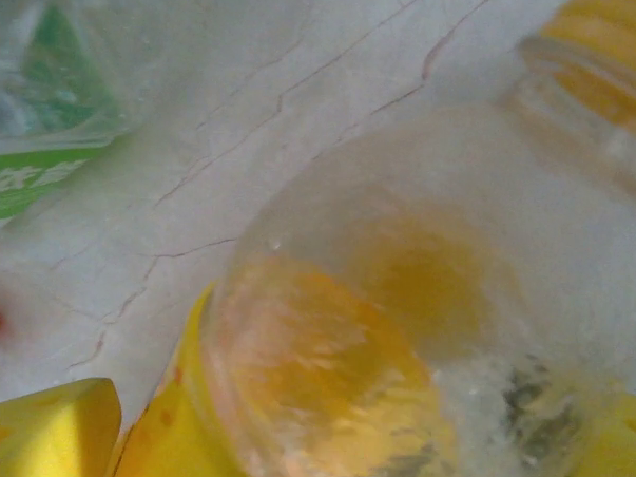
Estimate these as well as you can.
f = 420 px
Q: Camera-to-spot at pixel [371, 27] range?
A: 92 mm
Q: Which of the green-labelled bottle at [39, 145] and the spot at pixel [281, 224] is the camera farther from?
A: the spot at pixel [281, 224]
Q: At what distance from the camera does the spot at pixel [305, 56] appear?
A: 97 mm
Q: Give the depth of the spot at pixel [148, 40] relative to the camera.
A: 106 mm
